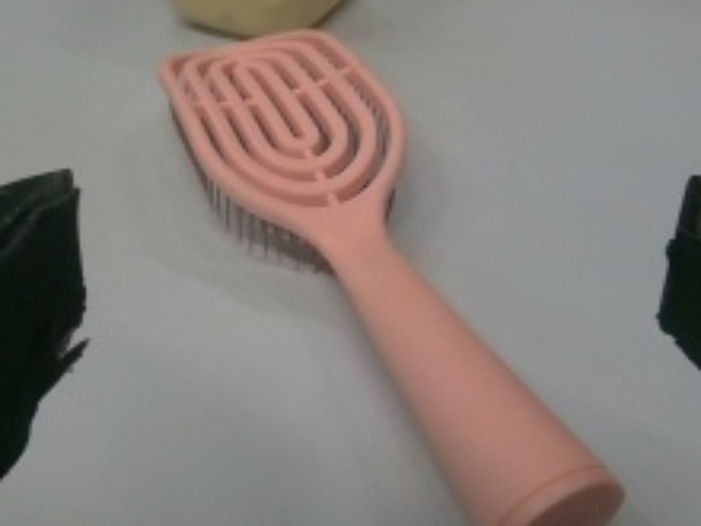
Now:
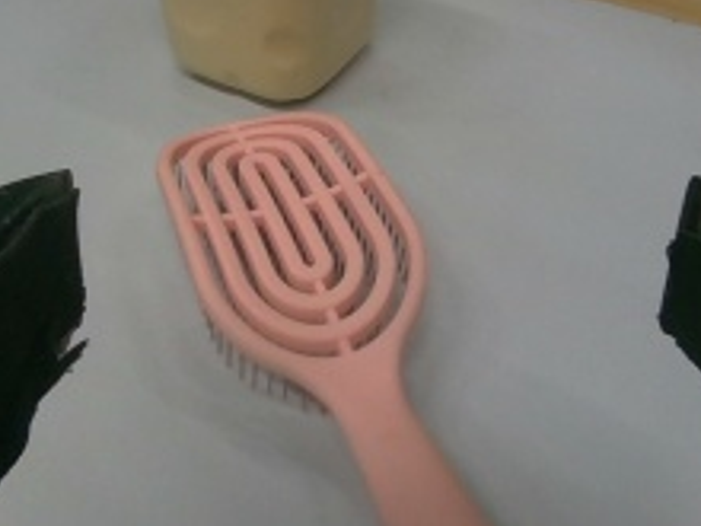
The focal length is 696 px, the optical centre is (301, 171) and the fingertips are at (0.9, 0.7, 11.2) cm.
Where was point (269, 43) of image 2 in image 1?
out of view
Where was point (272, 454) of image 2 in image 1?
[272, 304]
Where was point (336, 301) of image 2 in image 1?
[323, 164]
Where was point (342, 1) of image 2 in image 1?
out of view
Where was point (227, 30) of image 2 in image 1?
out of view
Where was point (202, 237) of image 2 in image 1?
[201, 119]
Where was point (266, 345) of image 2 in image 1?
[260, 196]
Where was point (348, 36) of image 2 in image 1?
out of view
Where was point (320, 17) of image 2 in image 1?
out of view
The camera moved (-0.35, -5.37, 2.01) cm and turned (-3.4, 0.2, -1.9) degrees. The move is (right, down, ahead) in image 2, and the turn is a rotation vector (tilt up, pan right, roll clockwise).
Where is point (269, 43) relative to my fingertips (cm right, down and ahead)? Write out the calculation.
Same point in image 1: out of view, so can't triangulate
Depth ~ 29.1 cm
Right of the camera = (x - centre x) * depth / focal length = (269 - 301) * 29.1 / 696 = -1.3 cm
Down from the camera = (y - centre y) * depth / focal length = (43 - 171) * 29.1 / 696 = -5.4 cm
Offset = (right, down, depth) - fingertips = (-1.3, -5.4, 29.1) - (0.9, 0.7, 11.2) = (-2.2, -6.1, 17.9) cm
Is that point where the fingertips would close? no
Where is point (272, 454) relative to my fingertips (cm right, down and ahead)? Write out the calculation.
Same point in image 1: (272, 304)
Lens distortion: small
Without the rotation = (272, 304) rotated by (3.4, -0.2, 1.9) degrees = (266, 261)
Disparity in y = 261 - 454 = -193 px
Pixels from centre = 261 - 171 = 90 px
Depth = (focal length * move down - pixels from centre * move ahead) / disparity = (696 * (-5.37) - 90 * 2.01) / (-193) = (-3737.52 - 180.9) / (-193) = -3918.42 / (-193) = 20.3 cm
Right of the camera = (x - centre x) * depth / focal length = (272 - 301) * 20.3 / 696 = -0.8 cm
Down from the camera = (y - centre y) * depth / focal length = (454 - 171) * 20.3 / 696 = 8.3 cm
Offset = (right, down, depth) - fingertips = (-0.8, 8.3, 20.3) - (0.9, 0.7, 11.2) = (-1.7, 7.6, 9.1) cm
Is that point where the fingertips would close? no
